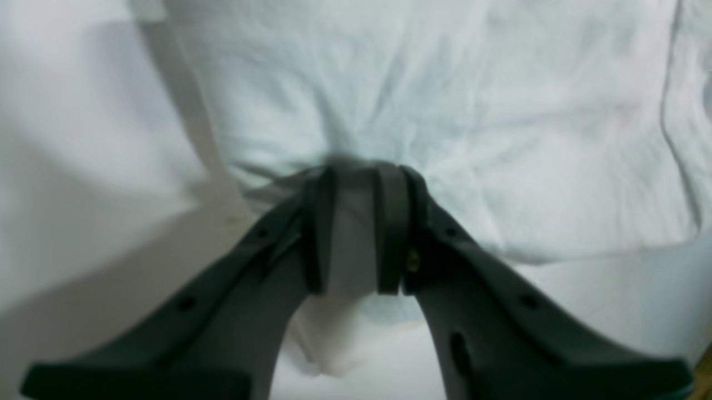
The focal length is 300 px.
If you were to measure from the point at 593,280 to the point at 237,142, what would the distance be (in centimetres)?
20.3

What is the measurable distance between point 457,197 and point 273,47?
103 mm

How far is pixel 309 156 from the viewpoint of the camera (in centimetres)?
12.5

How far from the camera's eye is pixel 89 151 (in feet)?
0.331

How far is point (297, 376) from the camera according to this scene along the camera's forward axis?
0.424 feet

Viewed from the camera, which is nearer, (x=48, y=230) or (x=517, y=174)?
(x=48, y=230)

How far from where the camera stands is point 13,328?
0.326ft

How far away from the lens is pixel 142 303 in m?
0.107

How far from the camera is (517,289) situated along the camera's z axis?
6.3 cm

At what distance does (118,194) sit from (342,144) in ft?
0.274

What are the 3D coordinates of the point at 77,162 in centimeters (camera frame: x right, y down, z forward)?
(-9.6, -1.4, 10.0)

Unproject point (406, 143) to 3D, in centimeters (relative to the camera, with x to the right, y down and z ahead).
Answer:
(2.0, -2.7, 13.6)

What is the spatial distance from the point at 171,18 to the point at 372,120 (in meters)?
0.082

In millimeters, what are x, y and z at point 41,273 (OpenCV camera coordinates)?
(-108, 24, 100)

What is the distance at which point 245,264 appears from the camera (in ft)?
0.231

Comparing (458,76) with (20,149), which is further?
(458,76)

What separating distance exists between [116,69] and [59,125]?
0.086 ft

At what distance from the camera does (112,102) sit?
101 mm

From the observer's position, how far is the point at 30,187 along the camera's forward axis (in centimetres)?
9.8

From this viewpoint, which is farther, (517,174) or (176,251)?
(517,174)

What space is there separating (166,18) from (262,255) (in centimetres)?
9.5
